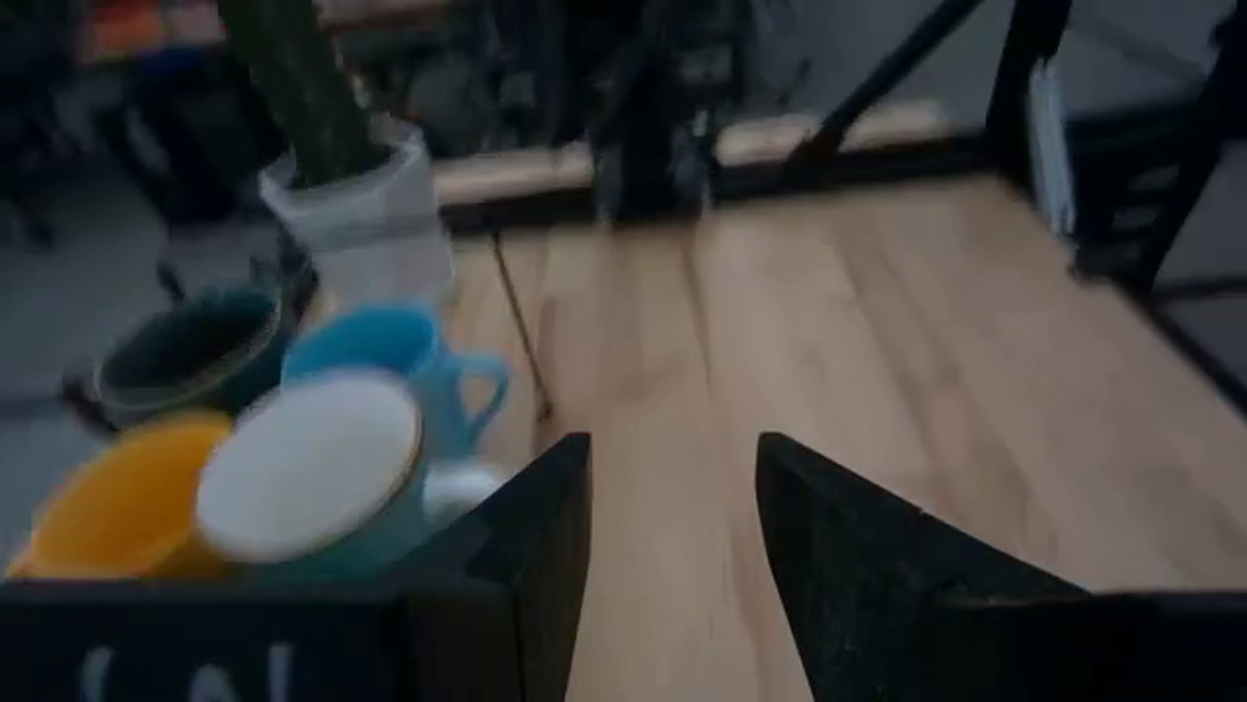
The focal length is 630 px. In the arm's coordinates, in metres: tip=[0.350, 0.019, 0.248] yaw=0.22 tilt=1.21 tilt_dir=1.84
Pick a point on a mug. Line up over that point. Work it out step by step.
Mug: pixel (318, 509)
Spot straight below the gripper: below the image
Error right in the image: about -0.125 m
Error up in the image: about 0.056 m
Image right, in the arm's axes = (cos(yaw), sin(yaw)) = (cos(0.22), sin(0.22)) = (0.976, 0.218)
Image up, in the arm's axes = (-sin(yaw), cos(yaw)) = (-0.218, 0.976)
Move = error right * image right + error up * image up = -0.125 * (0.976, 0.218) + 0.056 * (-0.218, 0.976) = (-0.134, 0.027) m
Goal = tip + move = (0.350, 0.019) + (-0.134, 0.027) = (0.216, 0.046) m
Distance to move = sqrt((-0.134)^2 + 0.027^2) = 0.137 m
Lined up already (within 0.02 m)? 0.137 >= 0.02, so no
